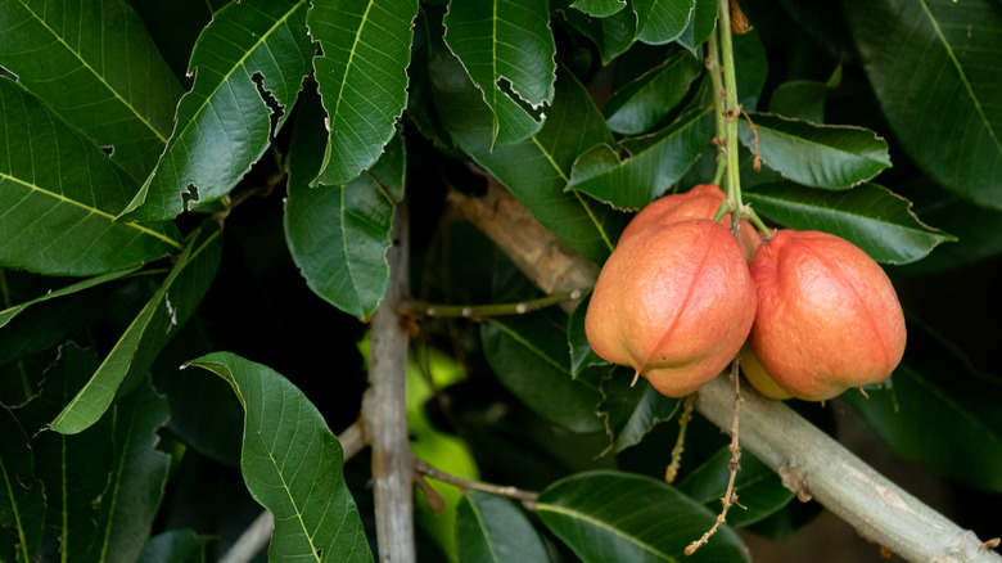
| lens-to-dark green leaf at column 338, row 223 distance | 61.4 centimeters |
| measured distance the orange-red fruit at column 673, row 303 to the green stem at column 487, row 307 | 22.4 centimeters |
| the thin twig at column 478, row 485 depth | 72.0 centimeters |
